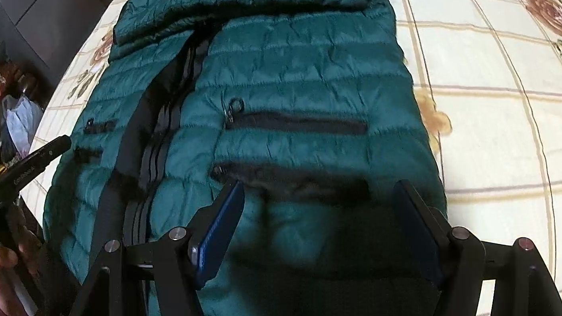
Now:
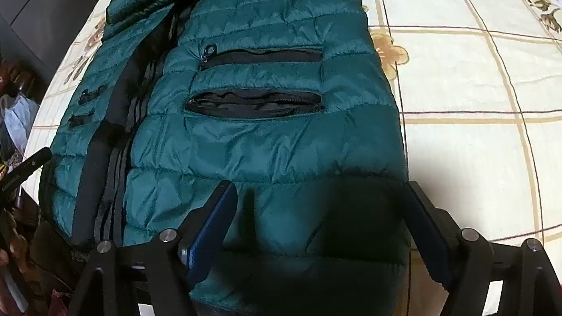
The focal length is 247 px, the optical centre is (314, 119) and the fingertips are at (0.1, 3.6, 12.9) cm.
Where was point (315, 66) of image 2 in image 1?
[361, 142]
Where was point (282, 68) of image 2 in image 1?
[324, 143]
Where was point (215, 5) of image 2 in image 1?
[238, 43]
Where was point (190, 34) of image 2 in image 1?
[210, 77]
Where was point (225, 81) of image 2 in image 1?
[257, 150]
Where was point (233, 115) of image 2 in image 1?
[270, 195]
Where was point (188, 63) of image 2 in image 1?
[210, 118]
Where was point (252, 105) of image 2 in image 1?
[291, 187]
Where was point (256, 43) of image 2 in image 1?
[291, 105]
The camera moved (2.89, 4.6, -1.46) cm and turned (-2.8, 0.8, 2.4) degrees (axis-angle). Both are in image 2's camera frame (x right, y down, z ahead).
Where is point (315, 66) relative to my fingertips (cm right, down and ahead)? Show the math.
Match in image 1: (361, 142)
Lens distortion: small
Corrected for the turn = (361, 142) rotated by (2.8, -0.8, -2.4) degrees = (358, 128)
Disparity in y = 128 - 66 = 62 px
Pixels from centre = 128 - 119 = 9 px
Depth = (focal length * move down - pixels from centre * move ahead) / disparity = (247 * 4.6 - 9 * (-1.46)) / 62 = (1136.2 - (-13.14)) / 62 = 1149.34 / 62 = 18.5 cm
Right of the camera = (x - centre x) * depth / focal length = (315 - 314) * 18.5 / 247 = 0.1 cm
Down from the camera = (y - centre y) * depth / focal length = (66 - 119) * 18.5 / 247 = -4.0 cm
Offset = (right, down, depth) - fingertips = (0.1, -4.0, 18.5) - (0.1, 3.6, 12.9) = (0.0, -7.6, 5.6) cm
Between the fingers? no
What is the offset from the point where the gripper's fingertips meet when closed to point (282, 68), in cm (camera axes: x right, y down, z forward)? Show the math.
Match in image 1: (324, 143)
Lens distortion: small
Corrected for the turn = (324, 143) rotated by (2.8, -0.8, -2.4) degrees = (321, 130)
Disparity in y = 130 - 68 = 62 px
Pixels from centre = 130 - 119 = 11 px
Depth = (focal length * move down - pixels from centre * move ahead) / disparity = (247 * 4.6 - 11 * (-1.46)) / 62 = (1136.2 - (-16.06)) / 62 = 1152.26 / 62 = 18.6 cm
Right of the camera ~ -2.5 cm
Down from the camera ~ -4.0 cm
Offset = (right, down, depth) - fingertips = (-2.5, -4.0, 18.6) - (0.1, 3.6, 12.9) = (-2.6, -7.6, 5.7) cm
Between the fingers? no
